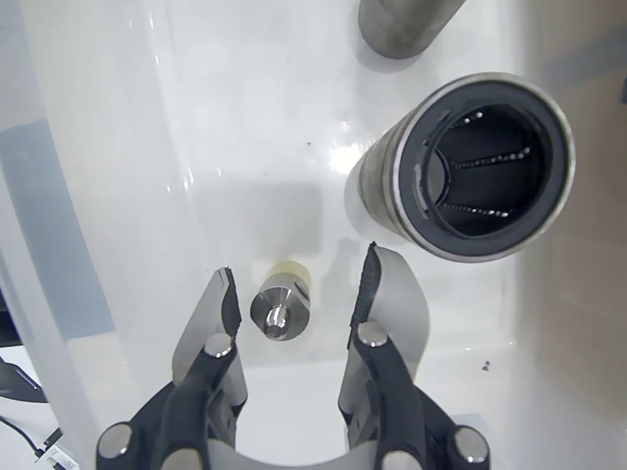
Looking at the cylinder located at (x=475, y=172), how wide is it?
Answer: 5.2 centimeters
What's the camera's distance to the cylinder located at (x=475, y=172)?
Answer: 11.2 centimeters
